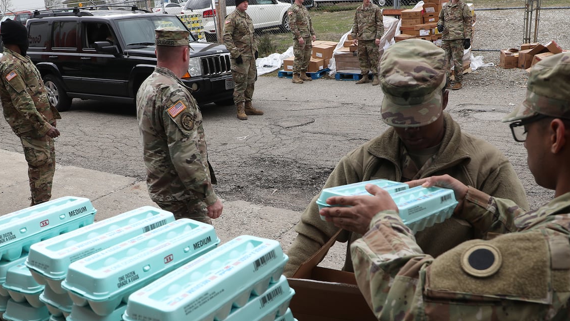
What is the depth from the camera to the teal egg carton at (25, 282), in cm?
186.0
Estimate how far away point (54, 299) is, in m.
1.73
